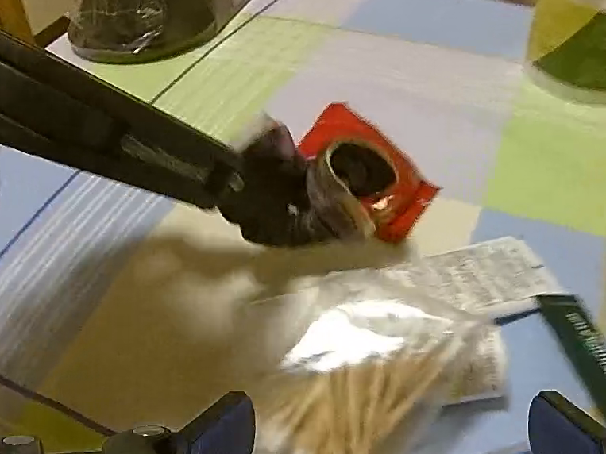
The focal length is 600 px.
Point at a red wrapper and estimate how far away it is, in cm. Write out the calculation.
Position in the image: (393, 205)
Endpoints: (312, 125), (415, 221)
Size in the image = sqrt((415 - 312)^2 + (221 - 125)^2) = 141 px
Real size ≈ 6.8 cm
Depth = focal length * real size / size in the image = 600 * 6.8 / 141 = 28.9 cm
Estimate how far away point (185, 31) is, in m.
0.385
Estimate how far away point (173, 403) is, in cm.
21.1
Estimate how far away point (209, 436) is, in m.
0.103
